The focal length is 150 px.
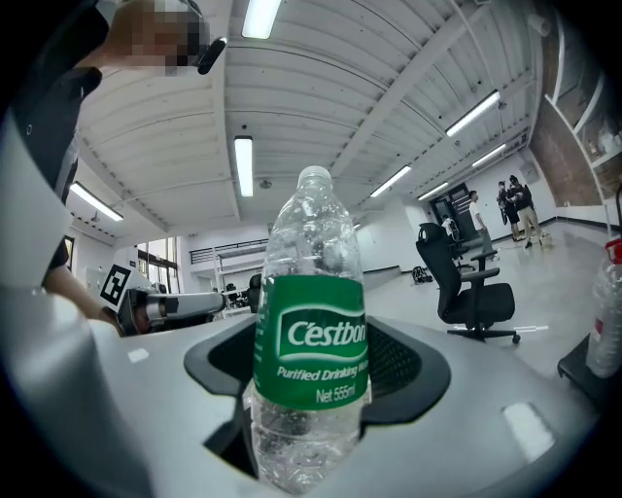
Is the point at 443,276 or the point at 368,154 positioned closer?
the point at 443,276

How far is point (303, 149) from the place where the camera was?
6.904 ft

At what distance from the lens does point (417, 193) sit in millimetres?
4609

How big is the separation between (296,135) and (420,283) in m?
4.084

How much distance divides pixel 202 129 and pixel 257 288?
2093mm

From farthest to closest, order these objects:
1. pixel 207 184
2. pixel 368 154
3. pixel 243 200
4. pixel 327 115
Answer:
pixel 243 200
pixel 368 154
pixel 207 184
pixel 327 115

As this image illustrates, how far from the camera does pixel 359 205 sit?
4.959m

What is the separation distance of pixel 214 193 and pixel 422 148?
448.2cm

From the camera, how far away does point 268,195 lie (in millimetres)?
3116

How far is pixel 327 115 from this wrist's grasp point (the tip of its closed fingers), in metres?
2.339

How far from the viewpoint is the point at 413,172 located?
340.9cm

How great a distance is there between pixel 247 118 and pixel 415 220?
5.315 meters

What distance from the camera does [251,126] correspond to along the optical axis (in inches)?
57.52

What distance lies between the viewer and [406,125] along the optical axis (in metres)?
1.864

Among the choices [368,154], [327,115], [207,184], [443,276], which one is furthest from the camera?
[368,154]

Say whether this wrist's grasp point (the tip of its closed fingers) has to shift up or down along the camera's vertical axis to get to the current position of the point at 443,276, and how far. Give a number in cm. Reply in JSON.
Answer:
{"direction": "down", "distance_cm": 16.1}

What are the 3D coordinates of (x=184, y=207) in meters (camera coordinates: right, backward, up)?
(-2.784, -2.438, 0.836)

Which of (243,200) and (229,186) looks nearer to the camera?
(229,186)

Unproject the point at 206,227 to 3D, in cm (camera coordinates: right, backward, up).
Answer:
(-279.8, -323.9, 51.4)

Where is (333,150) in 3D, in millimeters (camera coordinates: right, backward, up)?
(314, -2268, 1681)

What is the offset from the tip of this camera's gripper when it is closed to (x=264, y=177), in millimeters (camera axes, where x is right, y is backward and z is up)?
(-947, -2415, 1361)

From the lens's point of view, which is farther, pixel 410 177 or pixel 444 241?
pixel 410 177

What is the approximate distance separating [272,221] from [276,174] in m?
1.533

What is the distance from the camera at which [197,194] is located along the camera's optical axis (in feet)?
7.396

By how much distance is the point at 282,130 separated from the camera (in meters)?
1.665

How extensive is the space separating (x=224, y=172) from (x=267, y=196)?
1.323 m

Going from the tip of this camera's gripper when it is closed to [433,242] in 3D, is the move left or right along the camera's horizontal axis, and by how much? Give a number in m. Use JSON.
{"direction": "right", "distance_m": 0.950}
